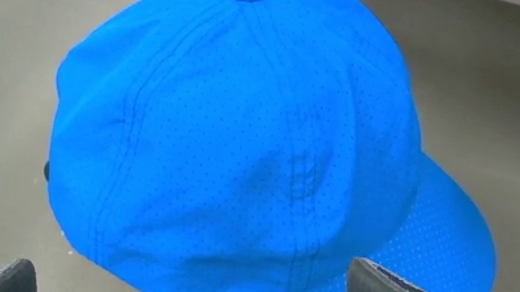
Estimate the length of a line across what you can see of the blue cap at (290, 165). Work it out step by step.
Actual size ≈ 16.1 cm
Opposite edges: (95, 263), (415, 103)
Size in pixels = √((415 − 95)² + (263 − 103)²) = 358 px
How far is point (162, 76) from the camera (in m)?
0.215
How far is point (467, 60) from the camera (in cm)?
53.6
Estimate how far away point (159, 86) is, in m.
0.214
